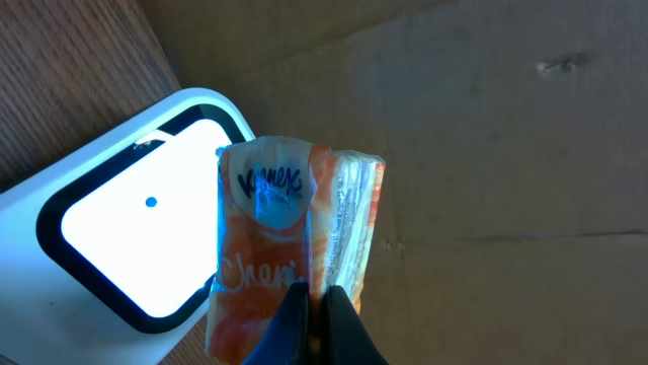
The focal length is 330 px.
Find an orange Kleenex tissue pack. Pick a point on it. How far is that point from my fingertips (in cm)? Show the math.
Where the fingertips would meet: at (320, 302), depth ≈ 9.5 cm
Orange Kleenex tissue pack: at (300, 188), depth ≈ 9.5 cm
Forward = object depth − fingertip depth = 9.5 − 9.5 = 0.0 cm
Right of the fingertips ≈ -0.6 cm
Down from the fingertips ≈ -3.3 cm
Total distance = √(forward² + right² + down²) = √(0.0² + (-0.6)² + (-3.3)²) = 3.4 cm
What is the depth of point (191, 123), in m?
0.133
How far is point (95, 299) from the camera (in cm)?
11.5
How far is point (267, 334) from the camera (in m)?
0.065
